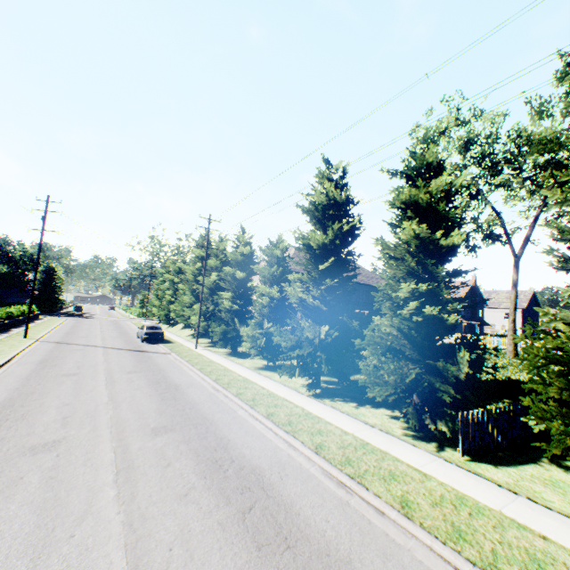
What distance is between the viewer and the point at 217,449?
7.62m

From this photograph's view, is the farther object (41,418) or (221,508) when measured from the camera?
(41,418)

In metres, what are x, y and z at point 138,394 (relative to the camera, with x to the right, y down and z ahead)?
(-5.93, 4.45, 11.53)

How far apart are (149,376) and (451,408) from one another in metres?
13.5

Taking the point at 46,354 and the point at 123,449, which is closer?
the point at 123,449

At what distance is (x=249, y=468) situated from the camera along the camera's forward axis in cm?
684

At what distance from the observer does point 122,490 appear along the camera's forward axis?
5.65m

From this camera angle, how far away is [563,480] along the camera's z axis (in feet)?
24.2

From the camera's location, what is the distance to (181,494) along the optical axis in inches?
223

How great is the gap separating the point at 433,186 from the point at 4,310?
4068 centimetres

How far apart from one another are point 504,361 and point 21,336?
38.7 meters

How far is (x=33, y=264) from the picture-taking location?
5934cm

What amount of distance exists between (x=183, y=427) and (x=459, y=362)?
28.8 feet

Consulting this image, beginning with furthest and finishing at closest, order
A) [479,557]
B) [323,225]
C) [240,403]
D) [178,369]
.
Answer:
1. [178,369]
2. [323,225]
3. [240,403]
4. [479,557]

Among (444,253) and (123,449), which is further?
(444,253)

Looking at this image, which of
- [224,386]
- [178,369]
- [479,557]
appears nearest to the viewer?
[479,557]

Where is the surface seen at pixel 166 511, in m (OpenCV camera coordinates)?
(-2.14, 4.11, 5.17)

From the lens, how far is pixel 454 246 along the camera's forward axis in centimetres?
956

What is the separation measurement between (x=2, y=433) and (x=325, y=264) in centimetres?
1247

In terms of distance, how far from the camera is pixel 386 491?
242 inches

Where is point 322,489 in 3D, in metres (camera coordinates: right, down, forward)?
(0.83, 4.47, 6.23)

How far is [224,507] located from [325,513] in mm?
1928

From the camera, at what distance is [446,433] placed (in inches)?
361
